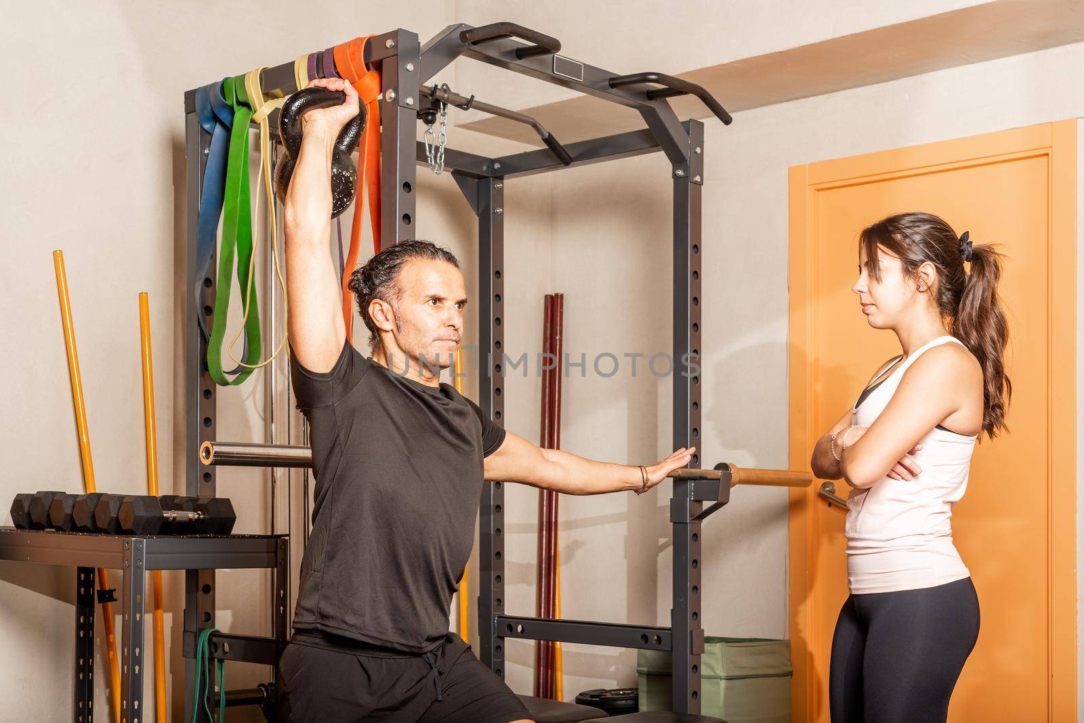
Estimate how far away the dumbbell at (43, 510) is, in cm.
257.8
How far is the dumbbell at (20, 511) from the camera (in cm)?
265.6
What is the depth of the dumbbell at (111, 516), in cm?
242.8
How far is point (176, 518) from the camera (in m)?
2.50
